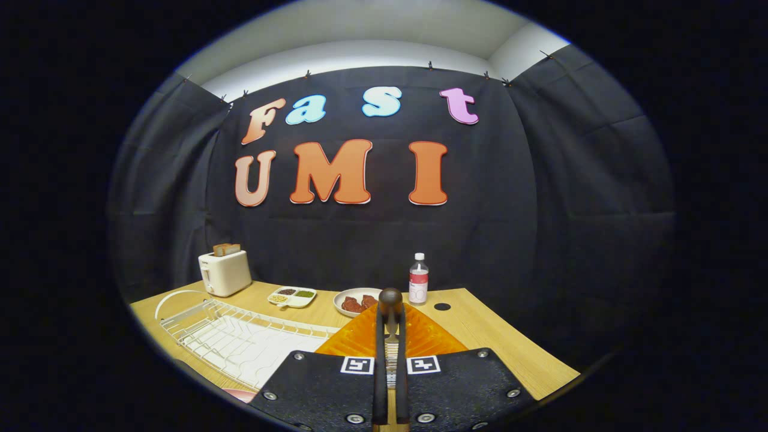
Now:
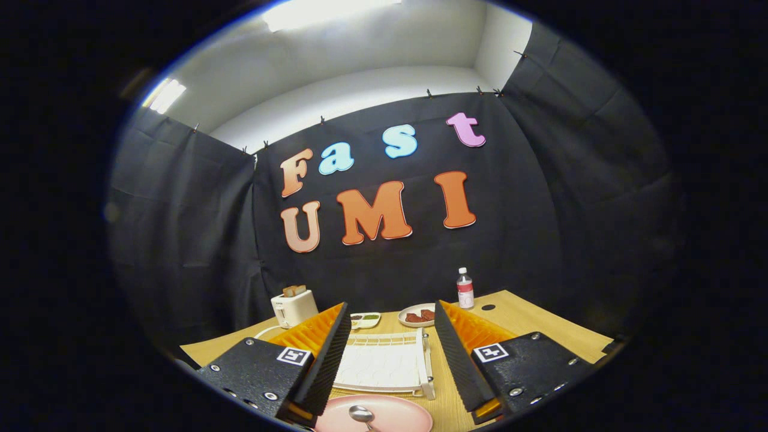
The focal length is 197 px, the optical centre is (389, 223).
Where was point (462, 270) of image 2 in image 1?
[419, 256]
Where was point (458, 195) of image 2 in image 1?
[432, 169]
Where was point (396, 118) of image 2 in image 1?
[385, 80]
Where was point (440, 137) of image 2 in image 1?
[427, 106]
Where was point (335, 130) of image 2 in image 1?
[317, 83]
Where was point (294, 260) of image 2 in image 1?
[239, 214]
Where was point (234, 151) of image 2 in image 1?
[213, 98]
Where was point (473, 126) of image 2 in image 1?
[468, 103]
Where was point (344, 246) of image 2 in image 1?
[291, 205]
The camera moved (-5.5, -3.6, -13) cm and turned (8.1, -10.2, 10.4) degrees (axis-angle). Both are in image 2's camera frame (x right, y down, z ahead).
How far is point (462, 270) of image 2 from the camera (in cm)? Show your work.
In image 1: (419, 256)
Lens distortion: too large to triangulate
Depth by eye ~ 66.9 cm
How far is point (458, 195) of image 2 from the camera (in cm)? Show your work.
In image 1: (432, 169)
Lens distortion: too large to triangulate
Depth by eye ~ 86.5 cm
